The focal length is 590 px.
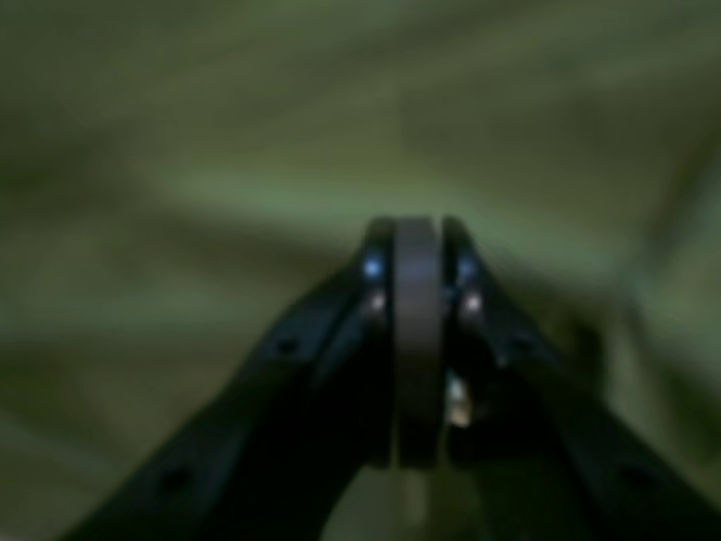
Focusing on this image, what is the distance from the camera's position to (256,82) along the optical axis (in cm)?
15.5

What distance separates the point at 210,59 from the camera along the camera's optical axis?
0.514 ft

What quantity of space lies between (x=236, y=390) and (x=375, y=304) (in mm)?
29

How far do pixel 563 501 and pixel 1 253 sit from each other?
0.479ft

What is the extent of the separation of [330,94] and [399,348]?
0.272 feet

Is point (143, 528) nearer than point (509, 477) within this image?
Yes

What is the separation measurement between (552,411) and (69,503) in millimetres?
123

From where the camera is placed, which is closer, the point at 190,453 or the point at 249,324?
the point at 190,453

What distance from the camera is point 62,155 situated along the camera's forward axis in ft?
0.511

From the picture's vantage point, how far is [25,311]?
0.491 ft

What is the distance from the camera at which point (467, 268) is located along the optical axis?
10.0cm

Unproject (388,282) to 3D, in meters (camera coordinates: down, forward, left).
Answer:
(0.002, 0.100, -0.005)

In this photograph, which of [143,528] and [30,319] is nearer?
[143,528]

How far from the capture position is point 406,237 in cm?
10.6

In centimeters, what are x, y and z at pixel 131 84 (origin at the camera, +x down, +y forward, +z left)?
(-4.8, 15.7, 5.8)

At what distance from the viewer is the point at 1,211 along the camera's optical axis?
0.511ft

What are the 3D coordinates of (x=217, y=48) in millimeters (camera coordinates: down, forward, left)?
(-57, 157, 36)

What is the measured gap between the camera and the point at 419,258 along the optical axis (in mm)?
101

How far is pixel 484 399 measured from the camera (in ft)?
0.287

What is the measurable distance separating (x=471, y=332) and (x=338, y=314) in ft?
0.069

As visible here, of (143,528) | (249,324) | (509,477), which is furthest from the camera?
(249,324)

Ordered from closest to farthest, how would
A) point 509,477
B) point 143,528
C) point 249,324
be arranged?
1. point 143,528
2. point 509,477
3. point 249,324

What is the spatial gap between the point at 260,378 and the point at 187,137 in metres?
0.094
